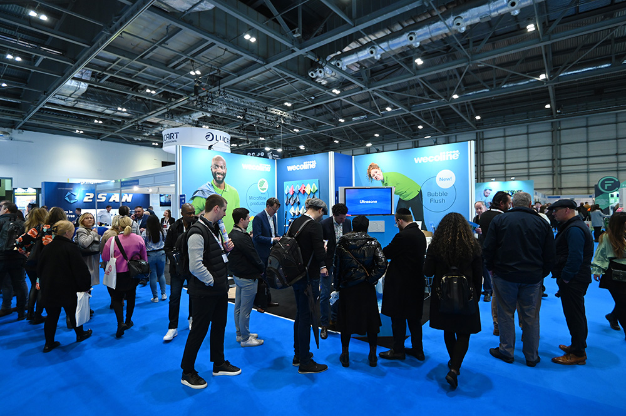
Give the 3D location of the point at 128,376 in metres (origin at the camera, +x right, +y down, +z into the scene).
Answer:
(-1.58, 1.45, 2.78)

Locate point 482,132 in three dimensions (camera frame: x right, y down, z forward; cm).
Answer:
(895, -400, 1708)

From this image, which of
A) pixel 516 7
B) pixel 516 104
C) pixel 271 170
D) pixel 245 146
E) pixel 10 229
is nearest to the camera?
pixel 10 229

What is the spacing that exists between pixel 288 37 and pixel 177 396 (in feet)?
23.0

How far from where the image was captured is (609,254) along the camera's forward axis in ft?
9.78

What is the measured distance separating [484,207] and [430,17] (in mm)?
4381

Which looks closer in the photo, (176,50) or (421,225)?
(421,225)

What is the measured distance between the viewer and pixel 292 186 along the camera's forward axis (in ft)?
27.4

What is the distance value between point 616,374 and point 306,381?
254cm

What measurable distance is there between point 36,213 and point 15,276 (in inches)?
40.5

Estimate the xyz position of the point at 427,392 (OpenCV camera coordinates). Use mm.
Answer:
(870, 1399, 2449)

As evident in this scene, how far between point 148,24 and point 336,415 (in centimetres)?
834

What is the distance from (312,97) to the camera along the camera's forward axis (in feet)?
39.0

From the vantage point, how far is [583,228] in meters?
2.82

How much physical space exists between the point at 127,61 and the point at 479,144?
1640cm

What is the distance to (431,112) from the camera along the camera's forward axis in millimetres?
14867

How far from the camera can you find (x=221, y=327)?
2.68 m

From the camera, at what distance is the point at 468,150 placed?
6.55 meters

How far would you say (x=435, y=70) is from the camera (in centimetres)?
878

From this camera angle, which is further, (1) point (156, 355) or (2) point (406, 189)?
(2) point (406, 189)

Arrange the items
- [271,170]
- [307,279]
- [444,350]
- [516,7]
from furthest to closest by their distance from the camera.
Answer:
1. [271,170]
2. [516,7]
3. [444,350]
4. [307,279]

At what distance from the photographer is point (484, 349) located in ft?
10.3

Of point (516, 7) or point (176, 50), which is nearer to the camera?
point (516, 7)
